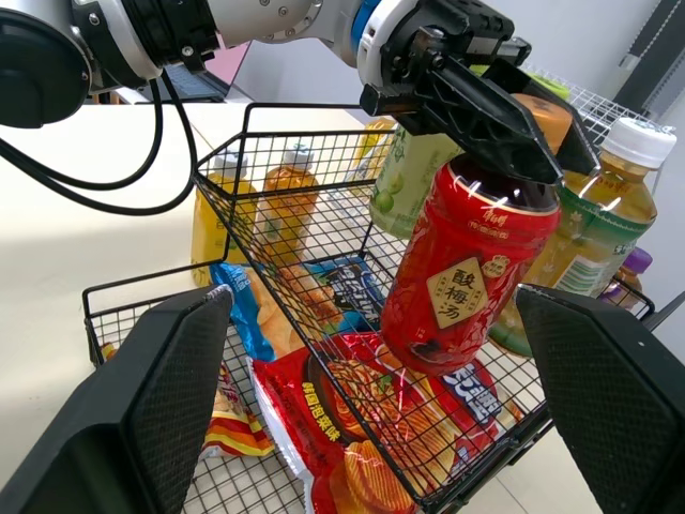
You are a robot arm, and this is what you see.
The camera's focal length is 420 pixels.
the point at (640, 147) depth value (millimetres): 206
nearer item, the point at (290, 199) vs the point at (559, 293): point at (559, 293)
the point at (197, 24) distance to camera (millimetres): 225
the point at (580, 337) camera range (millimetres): 78
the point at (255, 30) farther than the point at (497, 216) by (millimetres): 62
